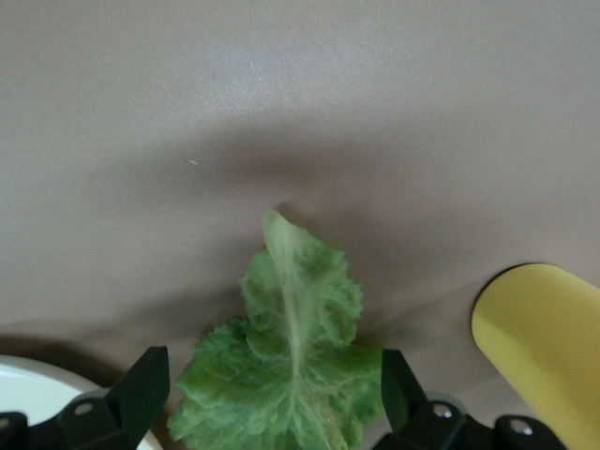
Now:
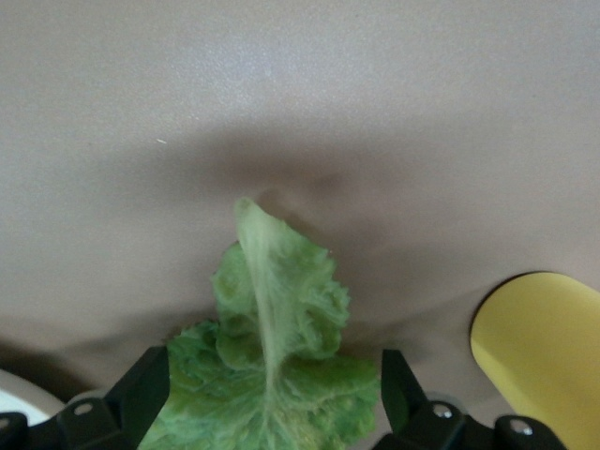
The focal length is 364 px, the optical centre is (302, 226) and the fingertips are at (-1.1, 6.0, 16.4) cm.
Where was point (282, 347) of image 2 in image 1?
[306, 338]
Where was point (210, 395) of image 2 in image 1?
[242, 383]
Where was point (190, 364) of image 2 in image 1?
[223, 357]
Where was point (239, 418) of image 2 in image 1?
[269, 402]
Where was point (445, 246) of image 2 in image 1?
[446, 242]
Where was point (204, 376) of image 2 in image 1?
[236, 367]
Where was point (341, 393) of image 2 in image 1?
[359, 377]
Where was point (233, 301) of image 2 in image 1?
[261, 300]
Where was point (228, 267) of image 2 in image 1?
[255, 270]
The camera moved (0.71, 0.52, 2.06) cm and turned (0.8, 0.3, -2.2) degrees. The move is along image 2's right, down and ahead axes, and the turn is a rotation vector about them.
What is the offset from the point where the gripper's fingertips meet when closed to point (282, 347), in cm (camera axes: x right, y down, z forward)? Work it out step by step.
In image 1: (306, 338)
Lens distortion: small
Corrected for the turn = (306, 338) rotated by (-0.8, -0.3, 2.2) degrees = (300, 344)
Parallax in x = 300 - 282 = 18 px
Pixels from centre = 300 - 302 = -2 px
Depth = (focal length × move right - pixels from centre × move ahead) / parallax = (364 × 0.71 - (-2) × 2.06) / 18 = (258.44 - (-4.12)) / 18 = 262.56 / 18 = 14.6 cm
Right of the camera = (x - centre x) × depth / focal length = (282 - 302) × 14.6 / 364 = -0.8 cm
Down from the camera = (y - centre y) × depth / focal length = (347 - 226) × 14.6 / 364 = 4.9 cm
Offset = (right, down, depth) - fingertips = (-0.8, 4.9, 14.6) - (-1.1, 6.0, 16.4) = (0.3, -1.1, -1.8) cm
Is that point where the fingertips would close? maybe
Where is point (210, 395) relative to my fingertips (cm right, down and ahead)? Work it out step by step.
In image 1: (242, 383)
Lens distortion: small
Corrected for the turn = (242, 383) rotated by (-0.8, -0.3, 2.2) degrees = (234, 387)
Parallax in x = 234 - 210 = 24 px
Pixels from centre = 234 - 302 = -68 px
Depth = (focal length × move right - pixels from centre × move ahead) / parallax = (364 × 0.71 - (-68) × 2.06) / 24 = (258.44 - (-140.08)) / 24 = 398.52 / 24 = 16.6 cm
Right of the camera = (x - centre x) × depth / focal length = (210 - 302) × 16.6 / 364 = -4.2 cm
Down from the camera = (y - centre y) × depth / focal length = (395 - 226) × 16.6 / 364 = 7.7 cm
Offset = (right, down, depth) - fingertips = (-4.2, 7.7, 16.6) - (-1.1, 6.0, 16.4) = (-3.1, 1.7, 0.2) cm
Is that point where the fingertips would close? maybe
